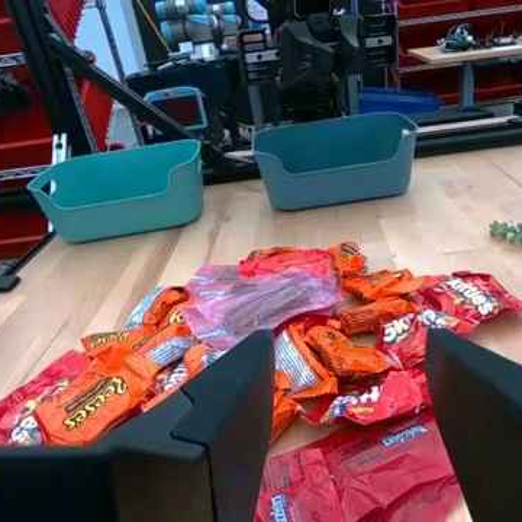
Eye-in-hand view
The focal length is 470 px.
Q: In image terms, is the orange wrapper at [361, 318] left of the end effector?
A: No.
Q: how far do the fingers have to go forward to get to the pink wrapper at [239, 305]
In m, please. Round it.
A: About 0.24 metres.
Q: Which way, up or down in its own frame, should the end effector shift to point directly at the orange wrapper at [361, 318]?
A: Down.
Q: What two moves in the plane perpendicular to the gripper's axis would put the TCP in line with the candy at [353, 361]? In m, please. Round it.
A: 0.02 metres to the right, 0.10 metres down.
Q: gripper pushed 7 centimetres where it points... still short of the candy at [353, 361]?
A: Yes.
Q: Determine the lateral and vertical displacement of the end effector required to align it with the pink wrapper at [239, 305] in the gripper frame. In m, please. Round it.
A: 0.06 metres to the left, 0.10 metres down.
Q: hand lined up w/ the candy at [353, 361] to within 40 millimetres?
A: No.
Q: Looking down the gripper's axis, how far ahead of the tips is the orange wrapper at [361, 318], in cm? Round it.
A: About 21 centimetres.
